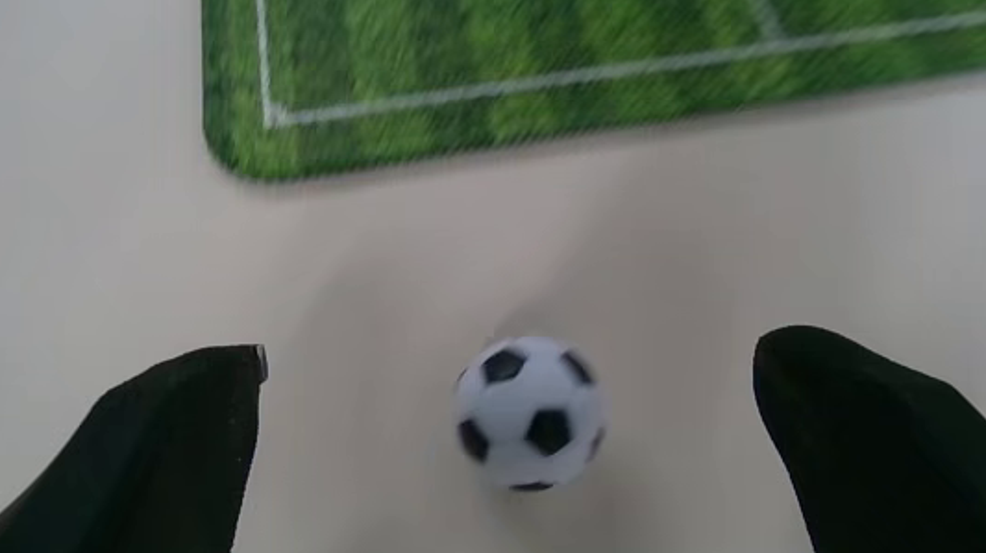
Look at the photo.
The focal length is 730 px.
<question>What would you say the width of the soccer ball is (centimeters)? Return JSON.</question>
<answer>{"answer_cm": 2.1}</answer>
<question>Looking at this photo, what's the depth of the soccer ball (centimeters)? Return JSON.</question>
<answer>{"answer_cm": 10.7}</answer>
